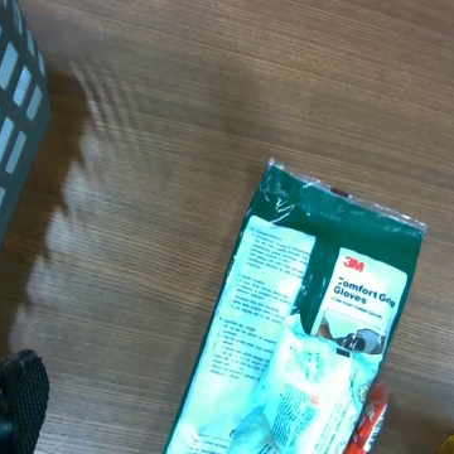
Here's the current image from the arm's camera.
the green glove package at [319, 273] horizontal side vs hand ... Right
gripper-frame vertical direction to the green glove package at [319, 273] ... Down
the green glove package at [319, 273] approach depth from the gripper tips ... 7.2 inches
